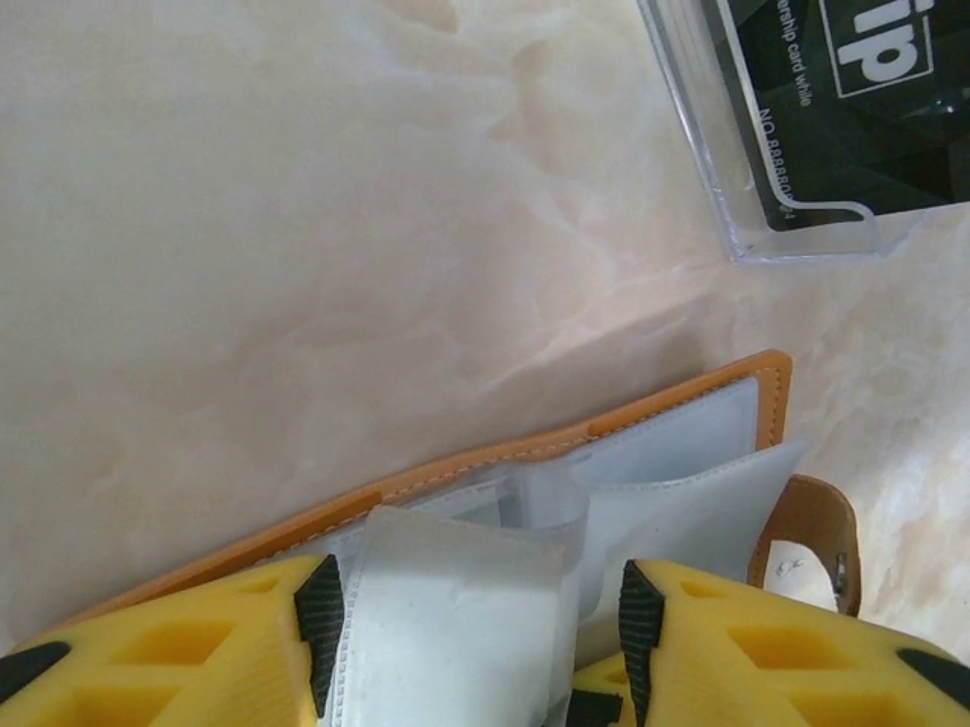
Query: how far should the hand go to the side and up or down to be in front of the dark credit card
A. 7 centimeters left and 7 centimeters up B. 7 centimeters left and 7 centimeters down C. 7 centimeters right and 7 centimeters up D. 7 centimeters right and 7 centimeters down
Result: C
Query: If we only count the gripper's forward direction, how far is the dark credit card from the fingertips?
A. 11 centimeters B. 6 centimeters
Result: B
